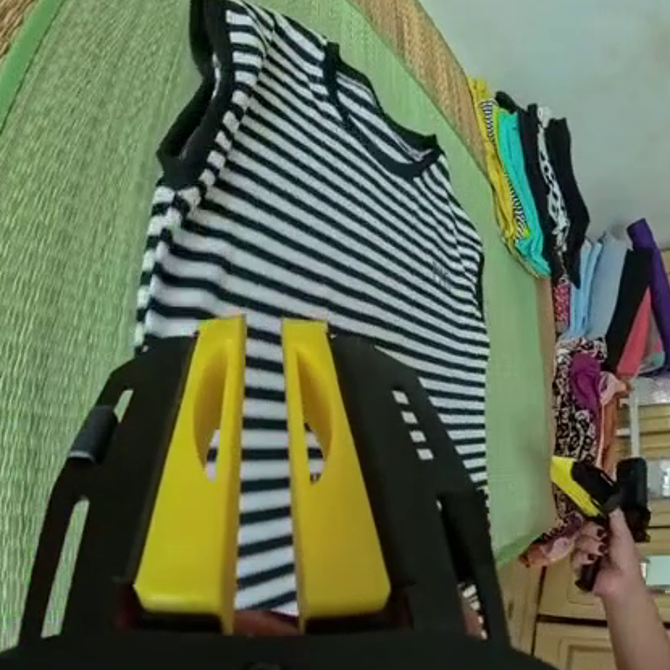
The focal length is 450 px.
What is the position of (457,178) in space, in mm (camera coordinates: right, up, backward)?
(254, 314, -881)

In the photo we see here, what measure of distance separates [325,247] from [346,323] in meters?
0.078

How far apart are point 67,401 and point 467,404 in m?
0.623

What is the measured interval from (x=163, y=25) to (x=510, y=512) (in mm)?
996

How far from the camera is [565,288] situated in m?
1.612

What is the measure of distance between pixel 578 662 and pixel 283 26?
261.5 centimetres

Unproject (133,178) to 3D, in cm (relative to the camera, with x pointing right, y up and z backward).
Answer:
(-13.3, 10.6, -27.3)

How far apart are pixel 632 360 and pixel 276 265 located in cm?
176.3

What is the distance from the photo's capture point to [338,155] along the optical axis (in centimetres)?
49.6

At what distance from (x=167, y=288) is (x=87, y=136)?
0.114 metres

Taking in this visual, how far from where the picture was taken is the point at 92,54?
0.830 feet

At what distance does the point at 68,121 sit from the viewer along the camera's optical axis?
235mm

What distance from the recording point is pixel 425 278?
64.5cm

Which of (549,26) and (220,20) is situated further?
(549,26)

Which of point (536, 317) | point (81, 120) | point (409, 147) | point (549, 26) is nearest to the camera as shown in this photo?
point (81, 120)

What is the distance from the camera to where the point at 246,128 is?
0.373 m

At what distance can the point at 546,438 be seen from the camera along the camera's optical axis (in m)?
1.287

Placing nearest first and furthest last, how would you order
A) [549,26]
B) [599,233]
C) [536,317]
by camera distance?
[549,26] < [536,317] < [599,233]

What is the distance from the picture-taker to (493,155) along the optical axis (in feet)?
3.662

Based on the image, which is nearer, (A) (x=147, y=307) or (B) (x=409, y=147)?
(A) (x=147, y=307)

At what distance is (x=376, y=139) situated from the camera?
0.580m

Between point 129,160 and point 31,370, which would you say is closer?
point 31,370

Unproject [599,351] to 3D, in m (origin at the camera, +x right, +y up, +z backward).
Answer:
(0.991, -0.056, -1.556)
